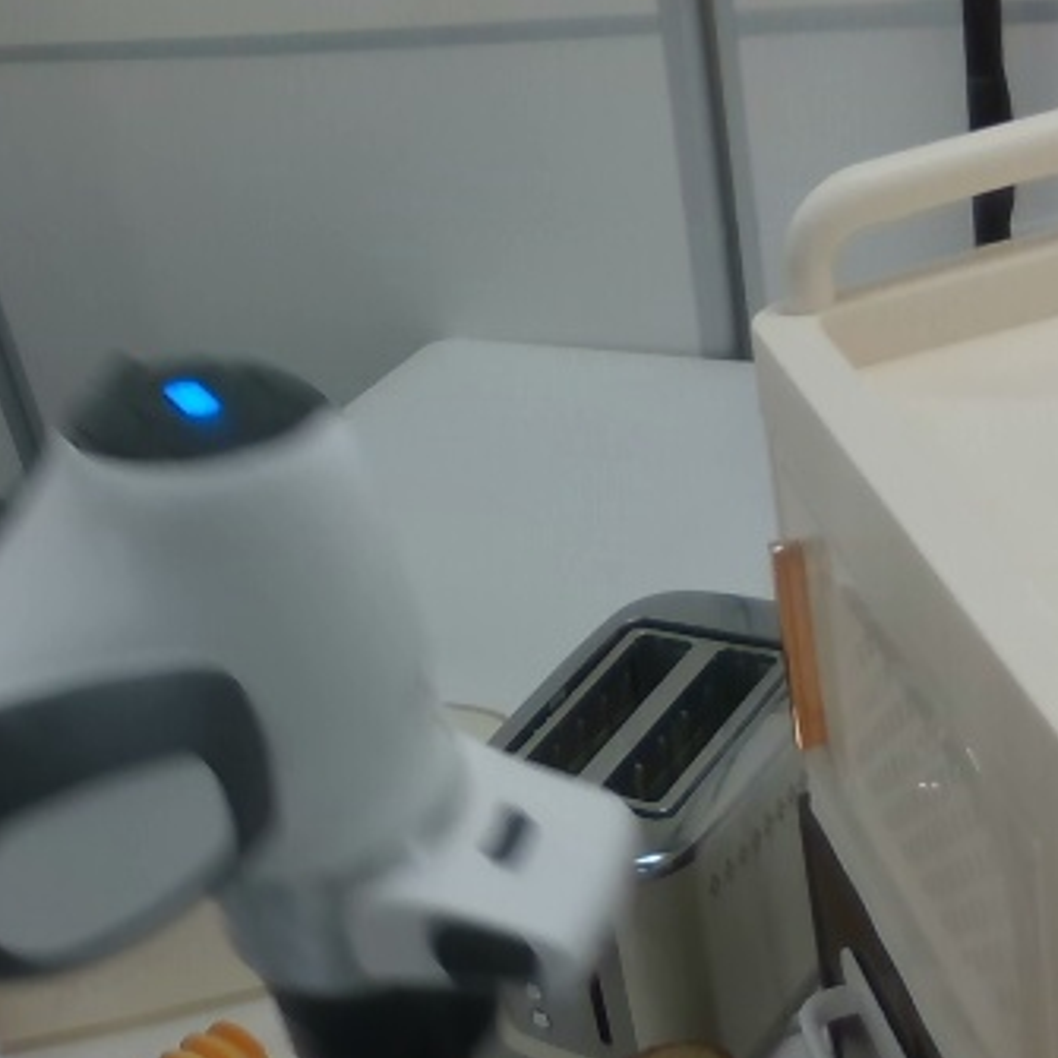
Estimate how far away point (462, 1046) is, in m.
0.60
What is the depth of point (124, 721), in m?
0.47
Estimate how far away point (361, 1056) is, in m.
0.59
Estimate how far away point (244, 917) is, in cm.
56.1
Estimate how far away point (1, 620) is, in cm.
47.8
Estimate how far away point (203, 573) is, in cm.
47.6
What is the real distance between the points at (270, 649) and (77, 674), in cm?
5.0
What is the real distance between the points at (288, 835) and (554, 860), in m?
0.08
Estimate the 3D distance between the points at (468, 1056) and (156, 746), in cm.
18.5
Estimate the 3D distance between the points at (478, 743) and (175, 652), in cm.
13.3
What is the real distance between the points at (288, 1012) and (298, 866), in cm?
7.9
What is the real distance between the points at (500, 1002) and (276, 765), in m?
0.15
